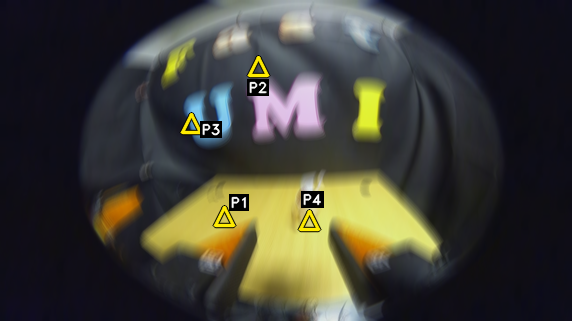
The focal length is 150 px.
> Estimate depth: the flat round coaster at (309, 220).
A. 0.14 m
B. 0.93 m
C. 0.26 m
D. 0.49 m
D. 0.49 m
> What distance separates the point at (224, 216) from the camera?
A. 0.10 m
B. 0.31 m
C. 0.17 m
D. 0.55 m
D. 0.55 m
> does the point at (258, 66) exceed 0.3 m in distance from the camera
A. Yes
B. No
A. Yes
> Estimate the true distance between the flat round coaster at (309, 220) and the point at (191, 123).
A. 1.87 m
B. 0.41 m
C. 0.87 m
C. 0.87 m
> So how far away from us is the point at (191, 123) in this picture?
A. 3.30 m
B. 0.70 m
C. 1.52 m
B. 0.70 m
